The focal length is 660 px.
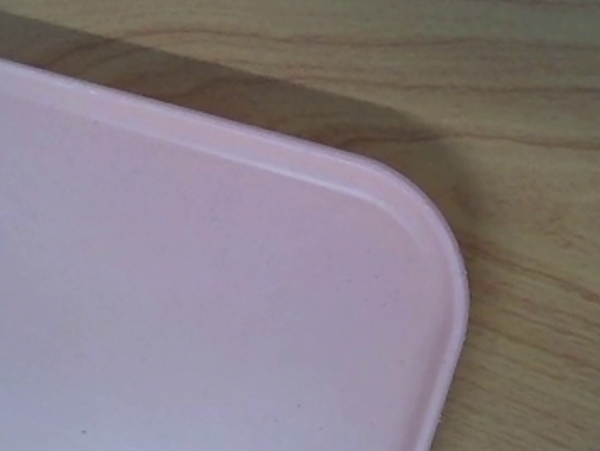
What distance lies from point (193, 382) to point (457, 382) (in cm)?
7.0

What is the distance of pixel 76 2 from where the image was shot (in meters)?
0.19

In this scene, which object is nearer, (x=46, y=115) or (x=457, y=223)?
(x=457, y=223)

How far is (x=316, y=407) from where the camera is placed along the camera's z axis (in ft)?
0.56

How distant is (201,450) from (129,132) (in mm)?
90

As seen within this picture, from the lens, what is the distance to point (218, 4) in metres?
0.18

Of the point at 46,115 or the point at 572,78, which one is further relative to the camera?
the point at 46,115

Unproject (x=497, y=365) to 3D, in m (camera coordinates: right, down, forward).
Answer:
(0.047, 0.033, 0.160)

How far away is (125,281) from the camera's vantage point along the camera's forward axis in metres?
0.19

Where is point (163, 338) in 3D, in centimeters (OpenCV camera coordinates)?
(-3.8, 3.1, 18.3)

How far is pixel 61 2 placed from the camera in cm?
19.5

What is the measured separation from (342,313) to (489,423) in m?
0.04

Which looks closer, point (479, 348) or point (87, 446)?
point (479, 348)

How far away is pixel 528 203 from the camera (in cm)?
15.8

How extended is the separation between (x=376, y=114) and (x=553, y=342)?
6.9cm

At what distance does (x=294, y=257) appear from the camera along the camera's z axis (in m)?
0.17

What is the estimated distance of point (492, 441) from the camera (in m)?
0.16

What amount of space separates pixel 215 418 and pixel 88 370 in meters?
0.04

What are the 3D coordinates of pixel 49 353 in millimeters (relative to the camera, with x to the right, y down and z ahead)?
(-74, 38, 193)

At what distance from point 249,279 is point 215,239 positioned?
1.4 cm

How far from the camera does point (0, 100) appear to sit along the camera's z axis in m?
0.20
